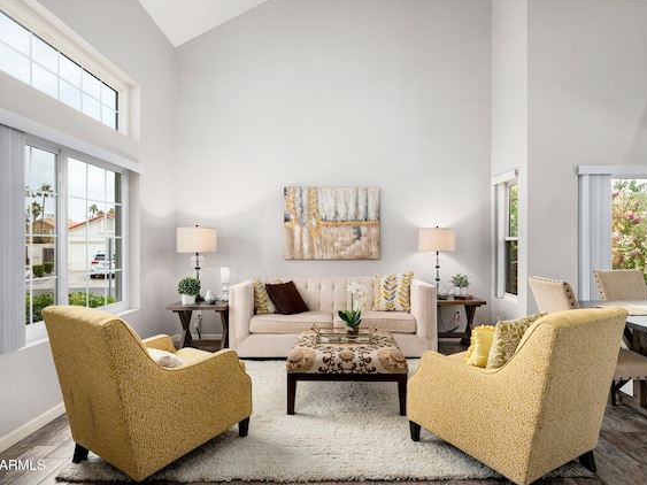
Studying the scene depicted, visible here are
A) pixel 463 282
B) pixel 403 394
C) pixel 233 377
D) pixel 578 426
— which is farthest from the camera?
pixel 463 282

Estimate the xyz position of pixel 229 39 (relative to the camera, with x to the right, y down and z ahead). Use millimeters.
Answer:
(-1167, -2516, 5128)

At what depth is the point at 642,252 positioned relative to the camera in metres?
4.29

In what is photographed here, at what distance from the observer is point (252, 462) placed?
7.17ft

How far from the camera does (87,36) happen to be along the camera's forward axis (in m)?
3.27

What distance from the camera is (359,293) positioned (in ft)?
11.2

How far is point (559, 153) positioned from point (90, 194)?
4.52 m

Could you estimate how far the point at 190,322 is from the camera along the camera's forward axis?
481 centimetres

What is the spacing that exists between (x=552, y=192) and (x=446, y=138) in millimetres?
1457

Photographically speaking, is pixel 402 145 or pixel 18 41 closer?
pixel 18 41

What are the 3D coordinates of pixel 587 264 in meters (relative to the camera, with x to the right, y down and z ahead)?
(2.72, 0.23, 4.19)

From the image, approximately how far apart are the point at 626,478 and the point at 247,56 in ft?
17.3

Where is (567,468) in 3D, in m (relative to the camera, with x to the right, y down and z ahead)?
(1.26, 1.17, 2.11)

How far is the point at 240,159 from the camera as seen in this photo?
5137 mm

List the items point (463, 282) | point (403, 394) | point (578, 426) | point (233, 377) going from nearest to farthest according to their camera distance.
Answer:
point (578, 426) → point (233, 377) → point (403, 394) → point (463, 282)

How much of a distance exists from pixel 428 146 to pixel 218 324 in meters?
3.41

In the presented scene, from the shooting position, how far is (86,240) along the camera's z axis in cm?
352

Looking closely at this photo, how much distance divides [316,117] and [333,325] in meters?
2.59

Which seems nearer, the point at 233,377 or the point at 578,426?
the point at 578,426

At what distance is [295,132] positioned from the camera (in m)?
5.12

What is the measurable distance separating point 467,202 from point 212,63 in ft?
11.8

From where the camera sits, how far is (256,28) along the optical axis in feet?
16.8
